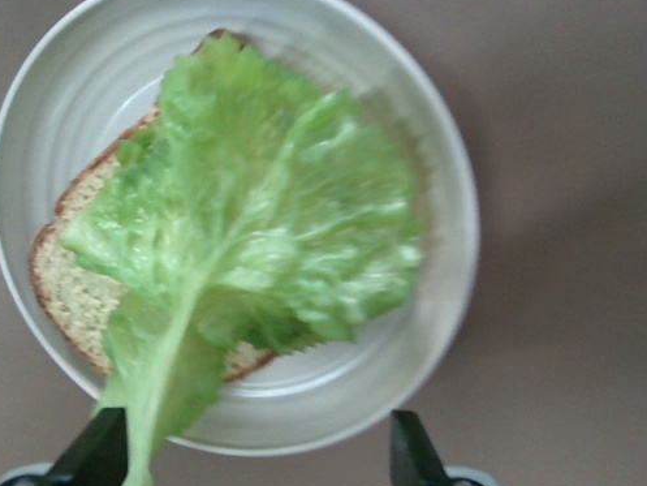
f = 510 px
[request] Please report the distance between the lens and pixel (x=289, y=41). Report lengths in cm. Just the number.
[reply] 18.1
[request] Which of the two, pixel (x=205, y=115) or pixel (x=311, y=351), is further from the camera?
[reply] pixel (x=311, y=351)
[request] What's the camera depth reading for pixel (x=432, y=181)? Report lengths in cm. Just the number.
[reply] 18.8
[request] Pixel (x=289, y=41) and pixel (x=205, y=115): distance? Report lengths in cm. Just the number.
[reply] 4.3
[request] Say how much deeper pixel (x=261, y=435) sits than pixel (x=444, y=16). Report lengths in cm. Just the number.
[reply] 3.8
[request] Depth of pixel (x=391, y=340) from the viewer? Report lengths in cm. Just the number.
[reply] 21.1
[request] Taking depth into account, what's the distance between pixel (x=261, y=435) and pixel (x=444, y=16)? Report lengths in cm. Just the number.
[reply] 19.0
